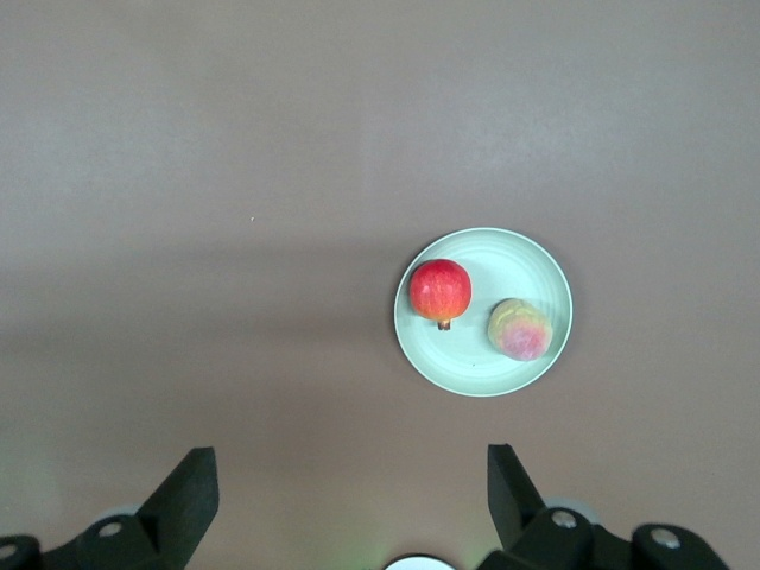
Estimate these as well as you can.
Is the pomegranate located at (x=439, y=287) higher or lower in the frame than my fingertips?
higher
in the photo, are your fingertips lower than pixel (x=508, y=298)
yes
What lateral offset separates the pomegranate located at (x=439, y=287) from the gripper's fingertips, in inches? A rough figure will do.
right 3 in
